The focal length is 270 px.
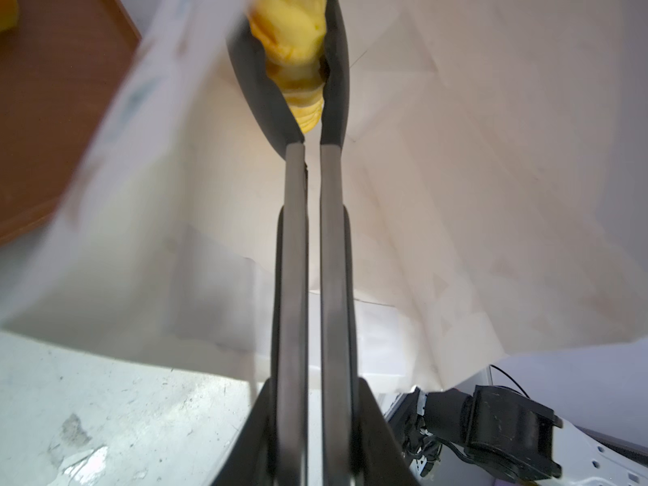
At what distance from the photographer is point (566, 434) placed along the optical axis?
1.022ft

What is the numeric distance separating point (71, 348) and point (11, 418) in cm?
3.6

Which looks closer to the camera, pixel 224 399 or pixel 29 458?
pixel 29 458

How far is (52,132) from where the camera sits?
0.147 metres

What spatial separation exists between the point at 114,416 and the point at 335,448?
0.562ft

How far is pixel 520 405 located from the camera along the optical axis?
0.331 metres

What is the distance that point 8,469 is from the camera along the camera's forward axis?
0.435 feet

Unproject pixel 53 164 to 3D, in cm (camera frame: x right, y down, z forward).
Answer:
(-15.0, -4.1, 14.6)

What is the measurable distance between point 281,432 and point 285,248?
0.138ft

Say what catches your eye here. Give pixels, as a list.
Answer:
- paper bag (482, 168)

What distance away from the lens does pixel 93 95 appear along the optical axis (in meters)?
0.160

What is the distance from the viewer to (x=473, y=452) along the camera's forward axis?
12.53 inches

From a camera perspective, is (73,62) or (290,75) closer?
(290,75)

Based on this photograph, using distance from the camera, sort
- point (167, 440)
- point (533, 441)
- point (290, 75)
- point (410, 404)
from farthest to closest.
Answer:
point (410, 404), point (533, 441), point (167, 440), point (290, 75)

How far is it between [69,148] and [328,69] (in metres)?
0.156

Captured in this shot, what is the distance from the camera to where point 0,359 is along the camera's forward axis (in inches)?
5.20

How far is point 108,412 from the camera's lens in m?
0.161

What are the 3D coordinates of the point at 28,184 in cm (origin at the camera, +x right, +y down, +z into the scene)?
(-15.6, -2.9, 13.9)
